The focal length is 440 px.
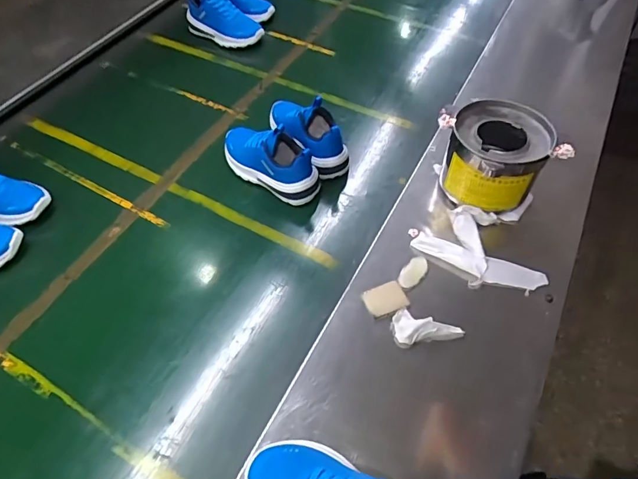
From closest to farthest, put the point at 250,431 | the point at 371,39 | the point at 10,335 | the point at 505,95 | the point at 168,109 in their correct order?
the point at 250,431, the point at 10,335, the point at 168,109, the point at 371,39, the point at 505,95

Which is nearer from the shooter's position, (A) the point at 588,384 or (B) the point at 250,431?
(B) the point at 250,431

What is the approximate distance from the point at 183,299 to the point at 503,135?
536mm

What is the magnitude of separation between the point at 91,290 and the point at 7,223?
0.182 m

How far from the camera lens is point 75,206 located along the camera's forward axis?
2.418ft

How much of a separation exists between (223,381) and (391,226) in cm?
32.1

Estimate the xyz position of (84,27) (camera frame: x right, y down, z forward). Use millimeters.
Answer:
(-553, -500, 1044)

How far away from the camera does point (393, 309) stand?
0.584m

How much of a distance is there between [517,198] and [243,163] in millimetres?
432

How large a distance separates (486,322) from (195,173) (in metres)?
0.528

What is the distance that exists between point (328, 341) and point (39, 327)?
0.400 metres

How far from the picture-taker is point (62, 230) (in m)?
0.719

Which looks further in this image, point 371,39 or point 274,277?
point 371,39

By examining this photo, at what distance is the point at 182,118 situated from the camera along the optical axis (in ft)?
2.919

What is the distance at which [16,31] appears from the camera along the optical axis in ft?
3.077

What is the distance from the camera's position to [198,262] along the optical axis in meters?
0.667

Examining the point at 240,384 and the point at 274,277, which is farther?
the point at 274,277

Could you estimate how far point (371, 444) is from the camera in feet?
1.630

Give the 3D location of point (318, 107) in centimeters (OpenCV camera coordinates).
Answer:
(-0.1, -21.1, 70.7)

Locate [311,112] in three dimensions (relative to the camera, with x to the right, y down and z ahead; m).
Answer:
(-0.012, -0.200, 0.701)

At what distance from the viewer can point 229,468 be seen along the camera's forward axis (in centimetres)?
50.7

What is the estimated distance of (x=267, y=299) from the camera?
0.626 meters

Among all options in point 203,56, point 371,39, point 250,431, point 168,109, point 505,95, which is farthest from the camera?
point 505,95
